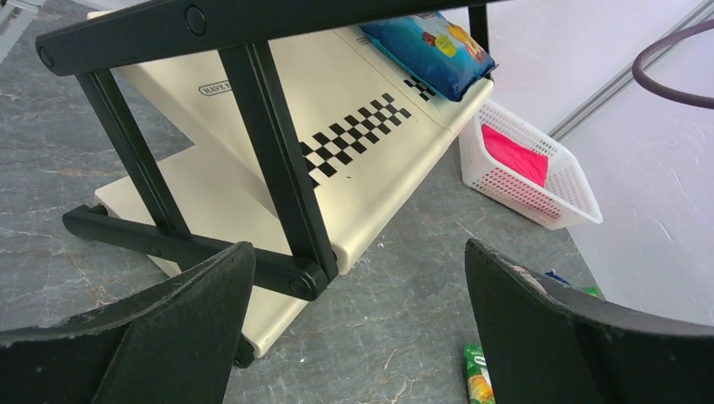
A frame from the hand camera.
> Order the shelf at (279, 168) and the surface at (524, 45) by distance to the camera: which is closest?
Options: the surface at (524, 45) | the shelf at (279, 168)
the shelf at (279, 168)
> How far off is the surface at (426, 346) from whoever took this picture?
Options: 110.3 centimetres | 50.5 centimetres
50.5 centimetres
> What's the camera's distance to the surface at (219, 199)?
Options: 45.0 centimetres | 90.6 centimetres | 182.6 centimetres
45.0 centimetres
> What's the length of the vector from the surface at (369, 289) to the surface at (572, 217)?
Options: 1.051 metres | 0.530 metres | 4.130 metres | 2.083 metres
0.530 metres
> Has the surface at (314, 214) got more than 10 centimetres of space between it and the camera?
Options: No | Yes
Yes
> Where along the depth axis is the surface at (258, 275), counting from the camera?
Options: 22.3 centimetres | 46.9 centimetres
22.3 centimetres
